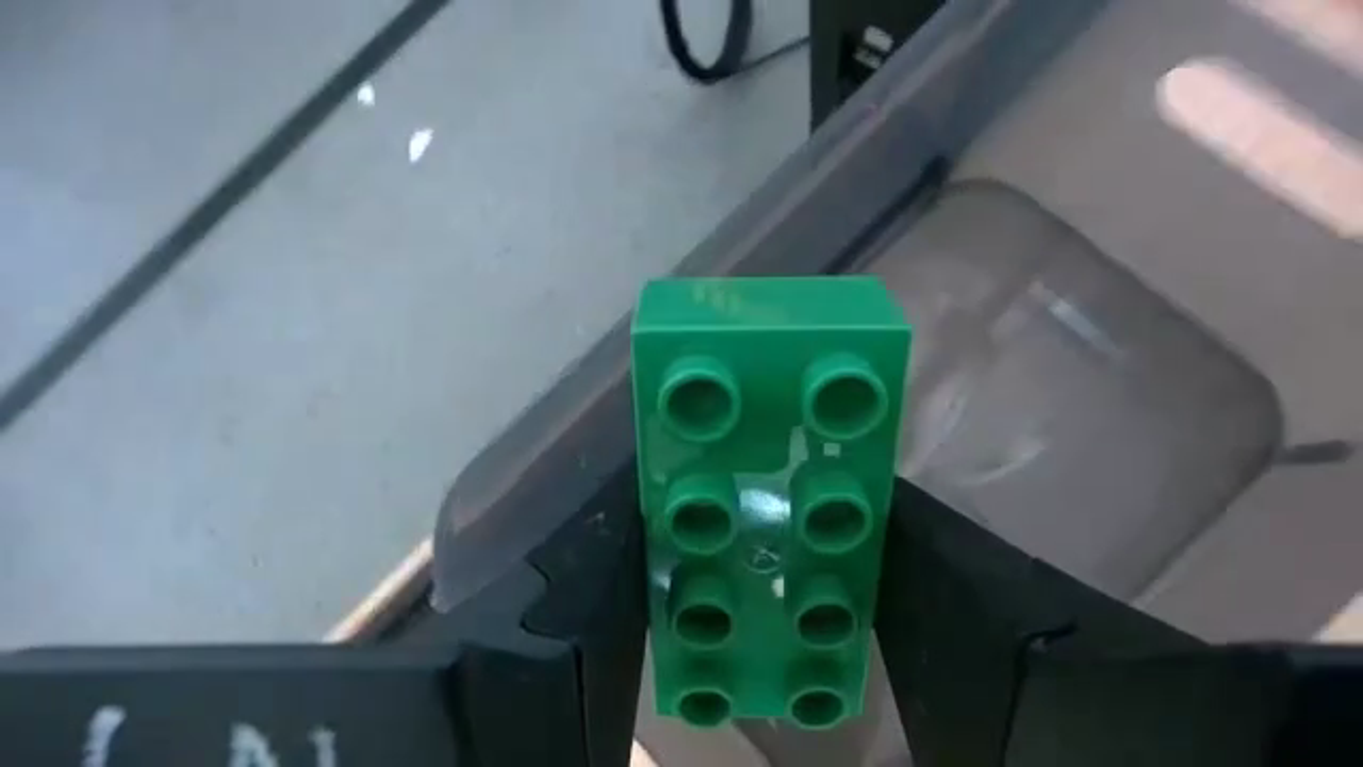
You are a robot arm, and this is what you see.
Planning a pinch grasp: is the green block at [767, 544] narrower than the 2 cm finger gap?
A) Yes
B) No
B
